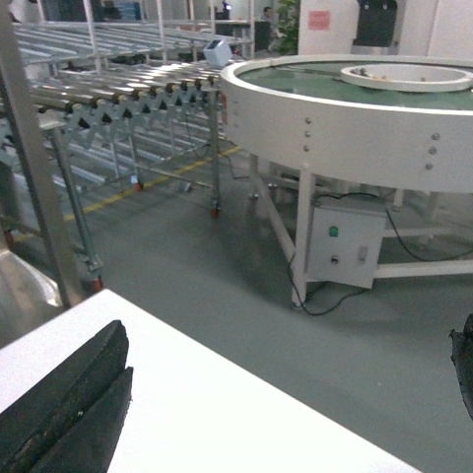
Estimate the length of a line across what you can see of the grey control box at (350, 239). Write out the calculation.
Actual size ~ 25.5 cm
Edge pixels: (312, 234), (380, 244)
Apparent size = sqrt((380 - 312)**2 + (244 - 234)**2) = 69 px
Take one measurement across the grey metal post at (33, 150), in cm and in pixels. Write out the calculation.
Actual size ~ 4.3 cm
Edge pixels: (19, 155), (43, 148)
Apparent size = sqrt((43 - 19)**2 + (155 - 148)**2) = 25 px
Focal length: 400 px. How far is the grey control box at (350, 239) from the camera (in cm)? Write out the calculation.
Depth = focal length * actual size / apparent size = 400 * 25.5 / 69 = 147.8 cm
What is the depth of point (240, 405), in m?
0.408
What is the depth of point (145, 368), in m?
0.449
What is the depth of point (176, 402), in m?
0.412
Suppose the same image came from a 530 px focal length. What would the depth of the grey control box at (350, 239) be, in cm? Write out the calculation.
Depth = focal length * actual size / apparent size = 530 * 25.5 / 69 = 195.9 cm
